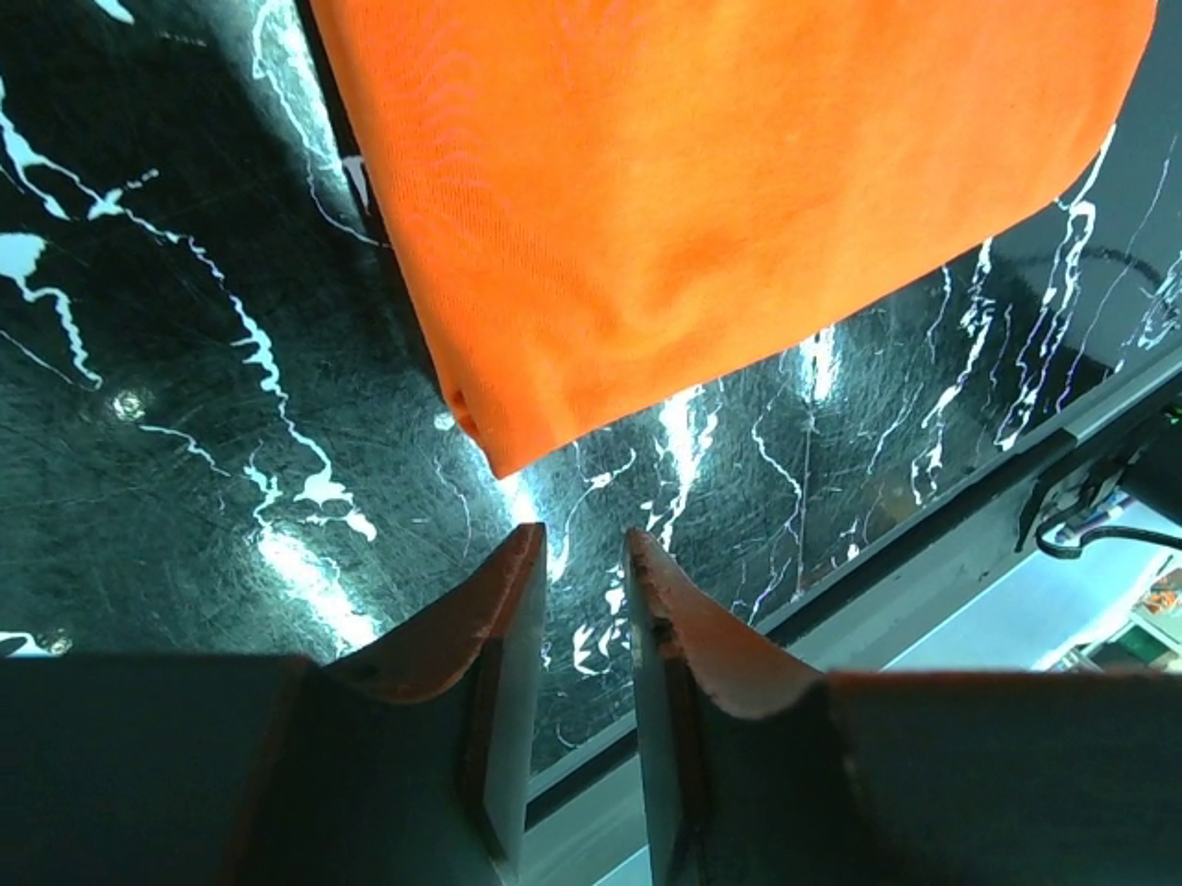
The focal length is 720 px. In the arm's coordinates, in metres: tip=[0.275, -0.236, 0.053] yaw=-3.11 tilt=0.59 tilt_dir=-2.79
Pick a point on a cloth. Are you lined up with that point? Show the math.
Cloth: pixel (638, 194)
Where the gripper would land: (495, 436)
Error right in the image ≈ 0.023 m
Error up in the image ≈ 0.062 m
Image right, in the arm's axes = (cos(yaw), sin(yaw)) = (cos(-3.11), sin(-3.11)) = (-1.000, -0.032)
Image up, in the arm's axes = (-sin(yaw), cos(yaw)) = (0.032, -1.000)
Move = error right × image right + error up × image up = 0.023 × (-1.000, -0.032) + 0.062 × (0.032, -1.000) = (-0.021, -0.063) m
Target = tip + move = (0.275, -0.236) + (-0.021, -0.063) = (0.254, -0.299) m
Length of the move = √((-0.021)² + (-0.063)²) = 0.066 m
Lined up (within 0.02 m)? 0.066 ≥ 0.02, so no
